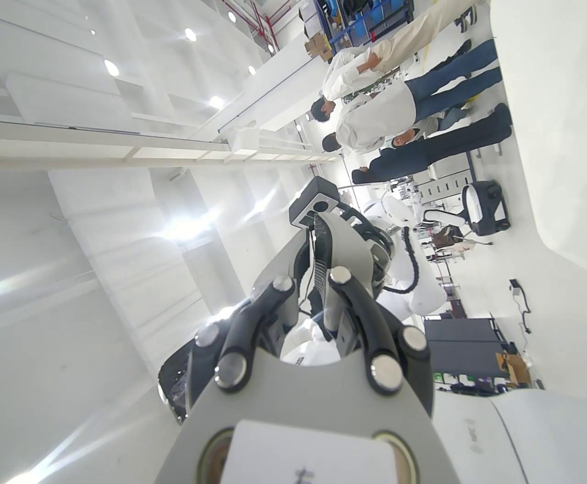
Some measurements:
Tell me the distance from the viewpoint to pixel (256, 372). Report lengths in mm. Relative to the camera, pixel (256, 372) sits at a depth of 61 mm.
Tell me the distance from the viewpoint to pixel (386, 371). Report lengths in mm. Relative to the camera, pixel (386, 371) sits at a depth of 59 mm.
Tell me the distance from the viewpoint to pixel (235, 342). Report lengths in mm. Relative to the camera, pixel (235, 342) sits at a depth of 67 mm.
Tell me the distance from the viewpoint to pixel (321, 12). Report lengths in mm. Relative to the camera, pixel (321, 12) sits at a depth of 3866 mm.
Tell me the distance from the viewpoint to pixel (406, 107). Report lengths in mm. Relative to the camera, pixel (406, 107) sits at a depth of 1894 mm.
Tell me the distance from the viewpoint to pixel (309, 353). Report lengths in mm. Relative to the camera, pixel (309, 353) sits at a depth of 439 mm.
